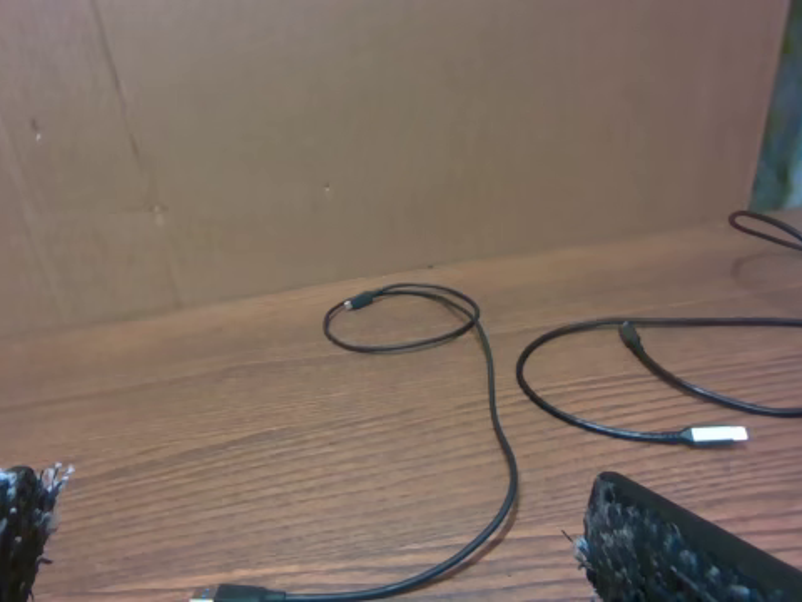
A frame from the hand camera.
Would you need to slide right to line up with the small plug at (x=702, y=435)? yes
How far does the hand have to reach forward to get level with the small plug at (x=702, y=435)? roughly 18.9 cm
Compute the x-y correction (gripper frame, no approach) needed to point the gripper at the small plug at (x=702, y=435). right: 22.6 cm, down: 13.8 cm
